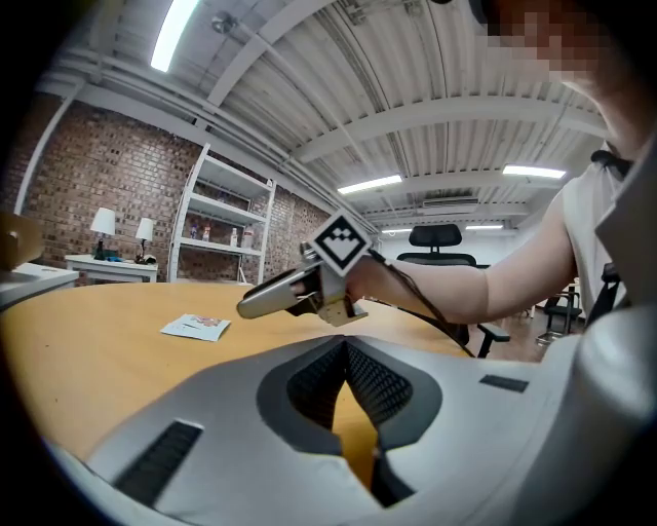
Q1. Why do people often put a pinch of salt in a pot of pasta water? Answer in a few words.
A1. To season the pasta

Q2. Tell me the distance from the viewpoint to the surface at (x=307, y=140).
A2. 2.13 meters

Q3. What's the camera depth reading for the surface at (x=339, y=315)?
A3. 0.22 meters

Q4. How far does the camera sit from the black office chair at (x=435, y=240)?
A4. 0.96 meters

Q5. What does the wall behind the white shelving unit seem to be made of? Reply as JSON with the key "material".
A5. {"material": "brick"}

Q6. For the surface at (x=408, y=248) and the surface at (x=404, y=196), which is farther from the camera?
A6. the surface at (x=408, y=248)

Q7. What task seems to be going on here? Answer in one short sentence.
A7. A person seems to be using hand-held grippers to handle something at a table.

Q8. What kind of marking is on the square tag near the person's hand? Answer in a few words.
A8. A black-and-white pixelated pattern

